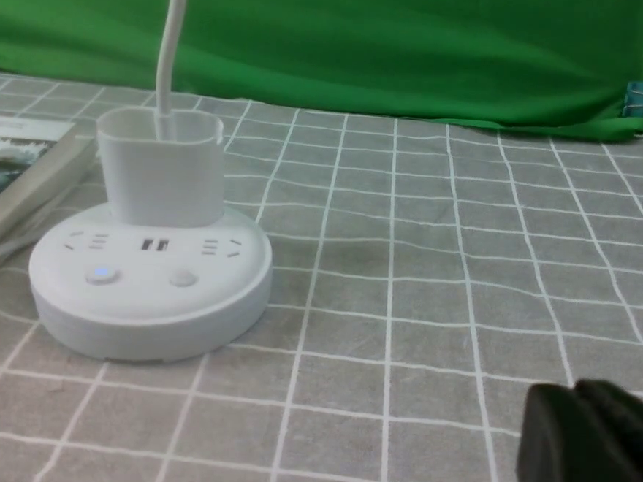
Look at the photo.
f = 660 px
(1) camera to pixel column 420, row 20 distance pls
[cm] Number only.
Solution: 63.0
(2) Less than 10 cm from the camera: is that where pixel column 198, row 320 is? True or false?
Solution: false
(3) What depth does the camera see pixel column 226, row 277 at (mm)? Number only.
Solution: 363
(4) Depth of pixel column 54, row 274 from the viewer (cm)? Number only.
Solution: 35.8
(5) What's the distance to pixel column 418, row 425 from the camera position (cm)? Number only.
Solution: 32.2
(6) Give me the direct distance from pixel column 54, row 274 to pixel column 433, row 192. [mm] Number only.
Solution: 294
